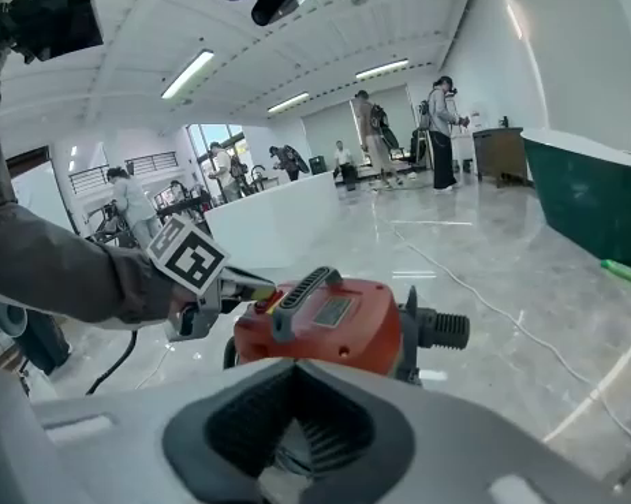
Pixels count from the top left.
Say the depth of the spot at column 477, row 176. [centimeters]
~315.5 cm

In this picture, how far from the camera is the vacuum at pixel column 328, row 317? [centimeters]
~26.0 cm

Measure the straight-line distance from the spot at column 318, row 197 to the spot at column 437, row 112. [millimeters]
~2007 mm

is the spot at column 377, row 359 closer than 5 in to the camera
No

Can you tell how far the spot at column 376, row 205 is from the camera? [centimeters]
~271.1 cm

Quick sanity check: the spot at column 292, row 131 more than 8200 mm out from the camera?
No

